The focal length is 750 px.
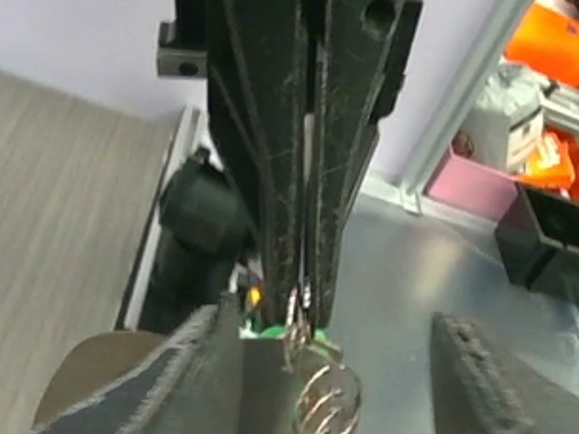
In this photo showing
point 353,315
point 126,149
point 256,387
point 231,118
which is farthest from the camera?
point 126,149

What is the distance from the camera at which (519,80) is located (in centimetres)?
91.0

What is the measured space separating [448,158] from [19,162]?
49.4cm

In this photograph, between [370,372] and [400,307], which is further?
[400,307]

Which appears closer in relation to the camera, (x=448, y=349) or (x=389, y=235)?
(x=448, y=349)

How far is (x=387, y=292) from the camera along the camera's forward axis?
30.85 inches

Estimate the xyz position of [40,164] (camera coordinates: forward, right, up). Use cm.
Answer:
(74.0, -23.7, 5.0)

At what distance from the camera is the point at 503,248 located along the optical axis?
0.92m

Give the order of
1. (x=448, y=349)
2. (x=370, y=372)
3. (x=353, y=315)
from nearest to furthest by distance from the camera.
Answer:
(x=448, y=349) < (x=370, y=372) < (x=353, y=315)

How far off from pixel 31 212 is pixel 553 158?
644 millimetres

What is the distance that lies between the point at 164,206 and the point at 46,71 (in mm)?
375

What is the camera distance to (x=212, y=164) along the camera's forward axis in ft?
1.90

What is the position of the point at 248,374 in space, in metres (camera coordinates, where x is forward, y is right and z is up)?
(0.192, -0.010, -0.040)

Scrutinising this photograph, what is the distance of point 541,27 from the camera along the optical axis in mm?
1381

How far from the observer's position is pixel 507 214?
36.44 inches

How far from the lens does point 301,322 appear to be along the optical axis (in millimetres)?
191

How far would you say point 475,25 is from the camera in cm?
82.6

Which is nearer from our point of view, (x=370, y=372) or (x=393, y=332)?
(x=370, y=372)

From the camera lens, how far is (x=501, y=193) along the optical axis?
933 mm

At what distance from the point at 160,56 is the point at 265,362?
4.09 inches

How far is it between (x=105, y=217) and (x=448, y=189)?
0.45m

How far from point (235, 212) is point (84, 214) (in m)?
0.20

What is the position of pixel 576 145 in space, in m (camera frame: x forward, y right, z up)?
(1.402, 0.553, 0.138)
